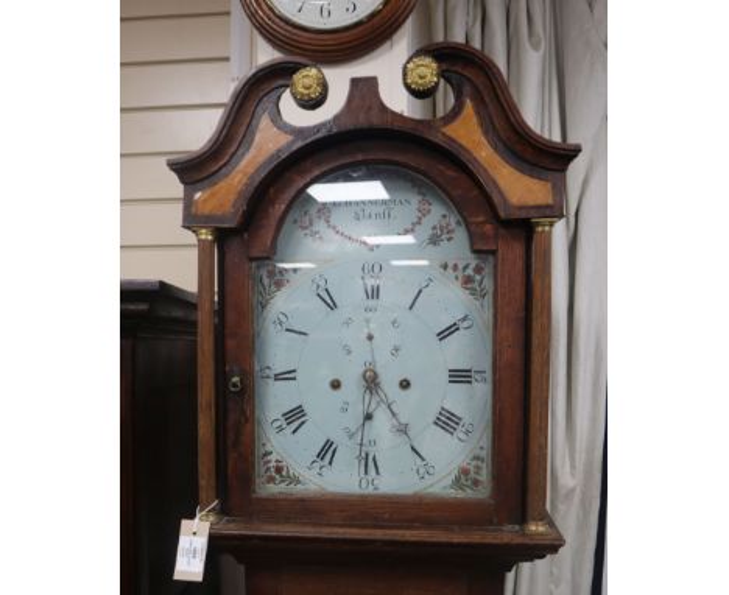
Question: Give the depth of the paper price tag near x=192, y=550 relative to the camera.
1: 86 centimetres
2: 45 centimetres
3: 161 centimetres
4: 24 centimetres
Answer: 1

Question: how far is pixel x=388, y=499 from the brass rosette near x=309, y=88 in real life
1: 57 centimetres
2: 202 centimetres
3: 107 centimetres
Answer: 1

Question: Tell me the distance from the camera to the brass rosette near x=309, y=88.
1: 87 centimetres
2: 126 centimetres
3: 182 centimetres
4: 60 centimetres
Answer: 1

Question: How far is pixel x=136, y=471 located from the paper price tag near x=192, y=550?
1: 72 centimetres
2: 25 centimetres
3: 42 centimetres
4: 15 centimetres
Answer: 4

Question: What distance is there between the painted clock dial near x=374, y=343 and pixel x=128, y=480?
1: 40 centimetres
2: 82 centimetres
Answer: 1

